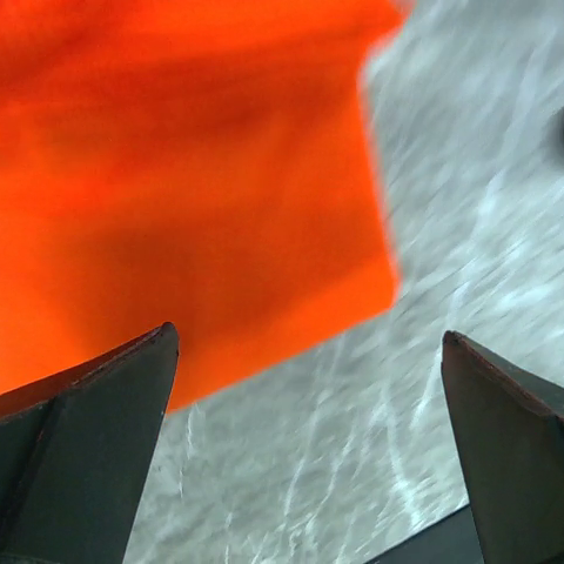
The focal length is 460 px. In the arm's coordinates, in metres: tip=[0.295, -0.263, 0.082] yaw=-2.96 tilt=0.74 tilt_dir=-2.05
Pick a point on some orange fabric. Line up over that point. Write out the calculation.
Orange fabric: pixel (161, 163)
Spot straight below the gripper: (234, 276)
Offset right in the image ~ -0.027 m
Offset up in the image ~ 0.052 m
Image right, in the arm's axes = (cos(yaw), sin(yaw)) = (cos(-2.96), sin(-2.96)) = (-0.984, -0.181)
Image up, in the arm's axes = (-sin(yaw), cos(yaw)) = (0.181, -0.984)
Move = offset right * image right + offset up * image up = -0.027 * (-0.984, -0.181) + 0.052 * (0.181, -0.984) = (0.036, -0.046) m
Goal = tip + move = (0.295, -0.263) + (0.036, -0.046) = (0.331, -0.309) m
Length of the move = sqrt(0.036**2 + (-0.046)**2) = 0.058 m
Already lined up (within 0.02 m)? 0.058 >= 0.02, so no
